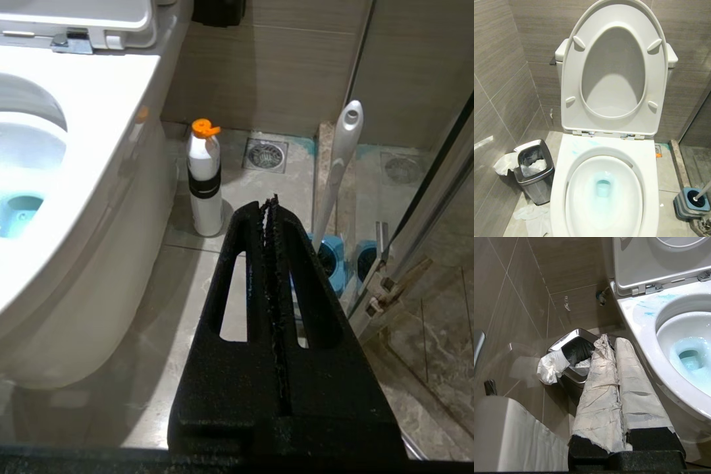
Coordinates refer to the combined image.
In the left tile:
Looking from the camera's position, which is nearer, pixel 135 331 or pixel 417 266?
pixel 417 266

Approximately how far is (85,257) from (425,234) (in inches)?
13.47

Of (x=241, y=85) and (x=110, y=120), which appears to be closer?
(x=110, y=120)

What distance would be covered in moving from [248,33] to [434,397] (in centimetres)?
74.4

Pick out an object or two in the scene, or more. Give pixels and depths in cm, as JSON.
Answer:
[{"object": "orange cap", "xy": [202, 128], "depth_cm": 67.6}, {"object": "bowl", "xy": [114, 131], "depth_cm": 47.9}, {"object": "brush handle", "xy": [342, 158], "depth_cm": 47.9}]

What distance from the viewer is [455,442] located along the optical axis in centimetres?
66.5

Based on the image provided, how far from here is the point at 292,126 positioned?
1.025 meters

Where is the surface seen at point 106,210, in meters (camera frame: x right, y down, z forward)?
(-0.148, -0.031, 0.483)

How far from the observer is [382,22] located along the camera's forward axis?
759 millimetres

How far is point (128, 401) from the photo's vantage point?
27.56 inches

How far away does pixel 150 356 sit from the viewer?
0.746 meters

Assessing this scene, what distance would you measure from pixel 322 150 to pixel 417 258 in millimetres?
594

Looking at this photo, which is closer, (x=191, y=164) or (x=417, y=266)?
(x=417, y=266)

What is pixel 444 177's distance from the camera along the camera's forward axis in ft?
1.118

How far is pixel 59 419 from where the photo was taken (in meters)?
0.683

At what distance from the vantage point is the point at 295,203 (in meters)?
0.939

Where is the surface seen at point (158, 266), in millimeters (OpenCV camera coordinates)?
(-155, 58, 848)

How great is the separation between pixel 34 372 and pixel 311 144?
0.770 metres
